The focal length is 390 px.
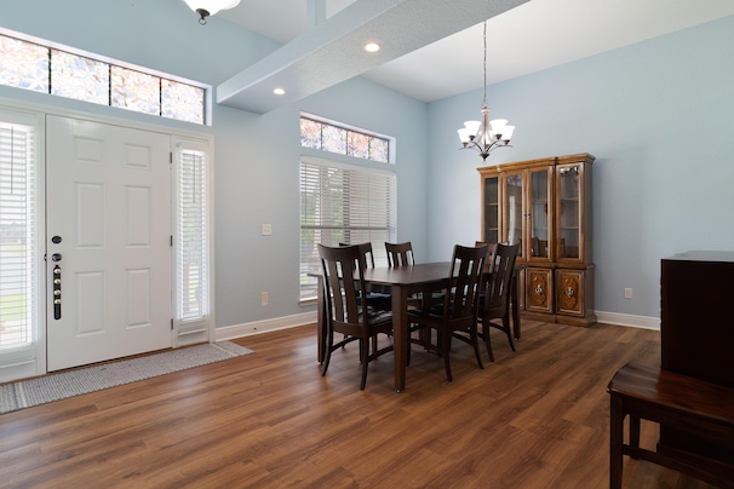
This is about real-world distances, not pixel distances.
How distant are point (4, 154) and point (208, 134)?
152 cm

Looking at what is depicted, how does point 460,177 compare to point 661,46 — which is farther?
point 460,177

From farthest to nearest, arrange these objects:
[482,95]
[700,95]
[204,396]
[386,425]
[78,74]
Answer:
[482,95] → [700,95] → [78,74] → [204,396] → [386,425]

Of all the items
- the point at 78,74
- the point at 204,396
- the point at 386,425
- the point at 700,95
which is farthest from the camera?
the point at 700,95

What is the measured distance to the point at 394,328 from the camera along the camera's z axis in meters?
2.64

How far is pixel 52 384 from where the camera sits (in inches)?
110

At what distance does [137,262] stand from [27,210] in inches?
32.8

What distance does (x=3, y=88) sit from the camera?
2.81 meters

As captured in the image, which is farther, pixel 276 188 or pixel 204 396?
pixel 276 188

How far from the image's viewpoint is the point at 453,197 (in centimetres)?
600

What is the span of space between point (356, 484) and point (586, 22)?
4515 millimetres

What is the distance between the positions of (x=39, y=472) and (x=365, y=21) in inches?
116

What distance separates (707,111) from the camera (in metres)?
3.92

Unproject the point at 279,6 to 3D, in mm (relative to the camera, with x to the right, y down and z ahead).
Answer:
(-809, -2197, 3640)

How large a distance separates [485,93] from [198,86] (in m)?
3.42

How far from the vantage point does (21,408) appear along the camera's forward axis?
2406 mm

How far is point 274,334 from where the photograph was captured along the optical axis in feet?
13.7

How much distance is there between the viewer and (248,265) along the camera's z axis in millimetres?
4206

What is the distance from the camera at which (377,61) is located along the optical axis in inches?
120

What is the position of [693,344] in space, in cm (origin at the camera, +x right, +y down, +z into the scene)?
(139, 43, 164)

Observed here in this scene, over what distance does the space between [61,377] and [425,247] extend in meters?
4.80

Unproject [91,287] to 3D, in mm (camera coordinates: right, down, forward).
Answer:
(-2242, 351, 3209)

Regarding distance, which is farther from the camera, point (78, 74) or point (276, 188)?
point (276, 188)
